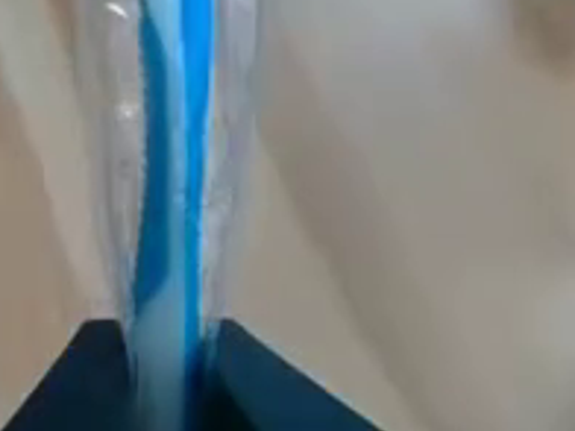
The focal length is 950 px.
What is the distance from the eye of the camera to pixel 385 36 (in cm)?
44.5

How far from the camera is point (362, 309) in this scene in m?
0.360

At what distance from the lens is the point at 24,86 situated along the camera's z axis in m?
0.381

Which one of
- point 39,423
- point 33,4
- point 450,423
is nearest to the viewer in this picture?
point 39,423

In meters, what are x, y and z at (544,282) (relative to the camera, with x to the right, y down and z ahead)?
(0.094, 0.025, 0.387)

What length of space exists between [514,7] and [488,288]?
0.531 feet

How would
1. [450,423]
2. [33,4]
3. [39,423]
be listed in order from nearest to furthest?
1. [39,423]
2. [450,423]
3. [33,4]

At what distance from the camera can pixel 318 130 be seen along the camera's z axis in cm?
40.5

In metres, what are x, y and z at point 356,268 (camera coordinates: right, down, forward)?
(0.024, 0.020, 0.369)

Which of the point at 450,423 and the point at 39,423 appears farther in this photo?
the point at 450,423

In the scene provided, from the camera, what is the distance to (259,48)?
1.390 ft

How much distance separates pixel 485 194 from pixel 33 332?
0.628 feet

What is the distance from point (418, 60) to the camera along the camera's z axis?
441mm

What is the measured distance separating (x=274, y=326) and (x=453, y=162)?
0.375 ft

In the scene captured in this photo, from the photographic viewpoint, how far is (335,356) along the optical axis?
345 mm

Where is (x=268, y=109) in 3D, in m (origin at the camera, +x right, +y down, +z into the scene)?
(-0.009, -0.044, 0.405)

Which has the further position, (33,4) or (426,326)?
(33,4)

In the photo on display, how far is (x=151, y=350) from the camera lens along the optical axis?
0.094 meters

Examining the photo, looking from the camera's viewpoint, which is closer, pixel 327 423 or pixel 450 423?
pixel 327 423

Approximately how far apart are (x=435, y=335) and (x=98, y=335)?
0.901 ft

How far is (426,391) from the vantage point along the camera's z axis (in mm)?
347

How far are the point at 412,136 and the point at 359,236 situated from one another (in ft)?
0.195

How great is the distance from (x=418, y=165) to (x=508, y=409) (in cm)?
10.5
